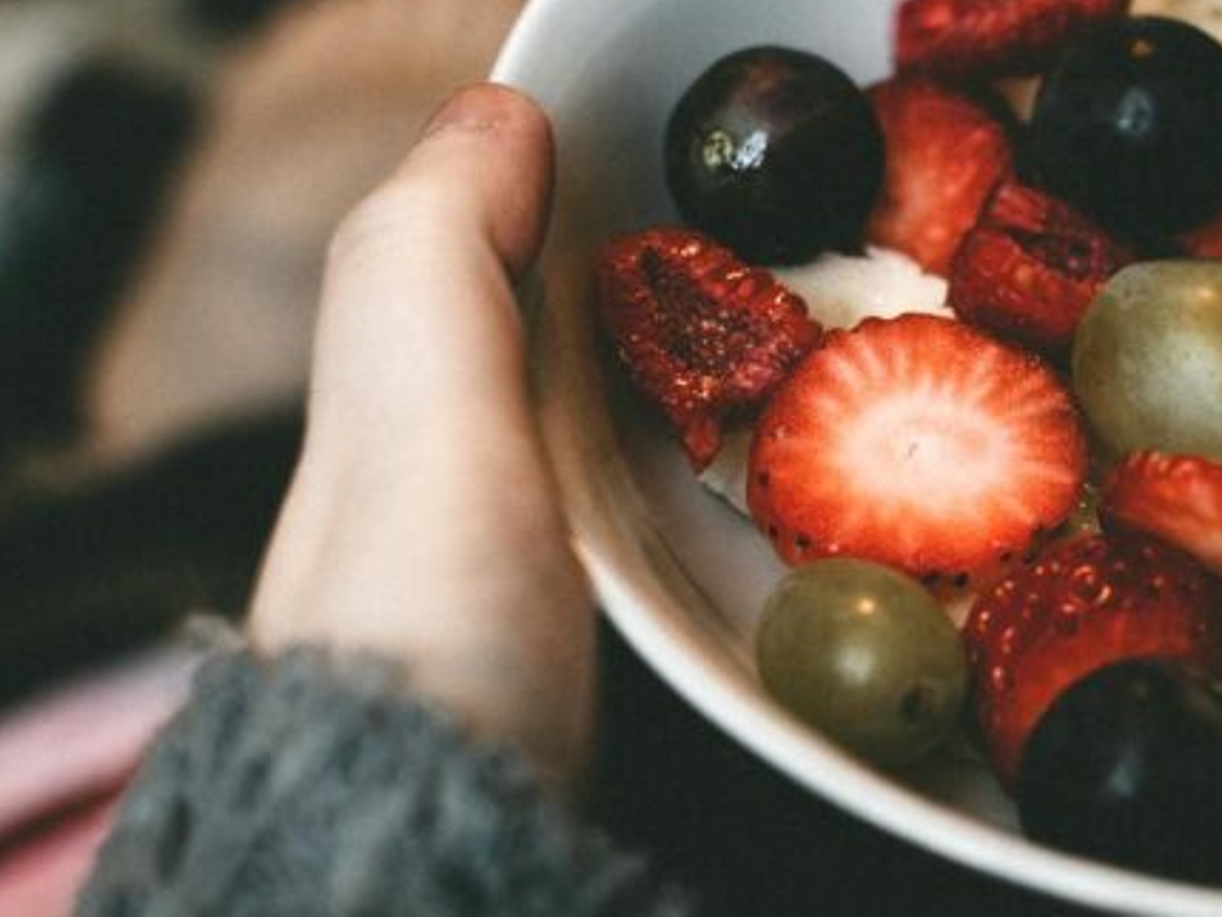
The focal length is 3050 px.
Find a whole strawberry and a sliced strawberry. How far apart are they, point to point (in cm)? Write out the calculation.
Whole strawberry: at (1092, 630), depth ≈ 27.3 cm
Sliced strawberry: at (915, 451), depth ≈ 28.9 cm
Offset in the image plane ≈ 2.2 cm
Depth offset = 28.9 − 27.3 = 1.6 cm
Total distance = √(offset in the image plane² + depth offset²) = √(2.2² + 1.6²) = 2.7 cm
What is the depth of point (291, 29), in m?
0.38
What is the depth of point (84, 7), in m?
0.38
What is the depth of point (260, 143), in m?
0.38
